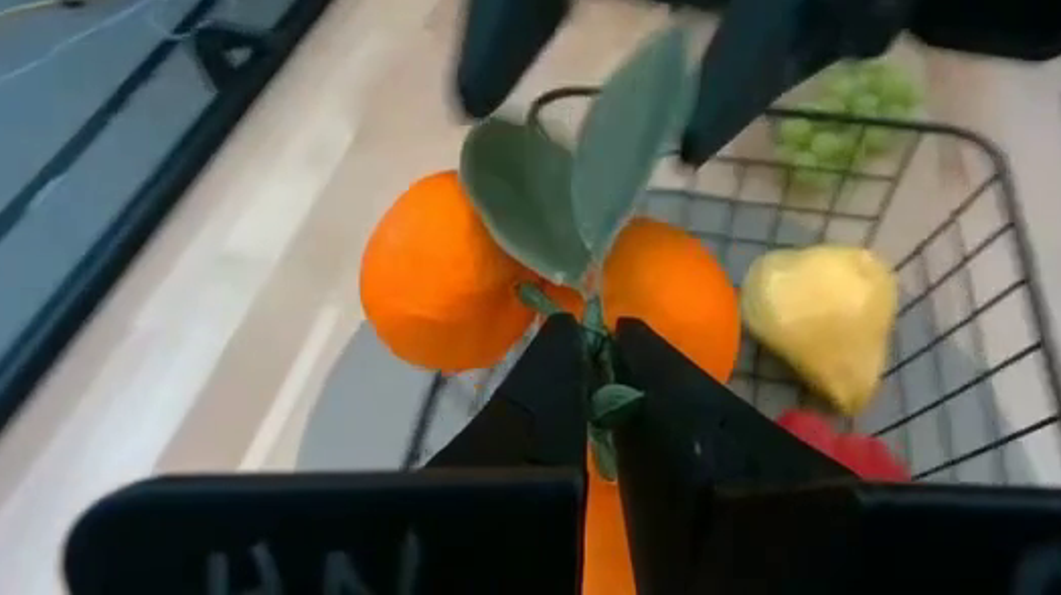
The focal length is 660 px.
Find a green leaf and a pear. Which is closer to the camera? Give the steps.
Green leaf: pixel (513, 171), depth ≈ 15.2 cm
Pear: pixel (819, 290), depth ≈ 33.6 cm
Comparison: 15.2 < 33.6
Closer: green leaf
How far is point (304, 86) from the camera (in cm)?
59.0
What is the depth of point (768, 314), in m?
0.350
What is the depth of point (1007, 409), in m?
0.369
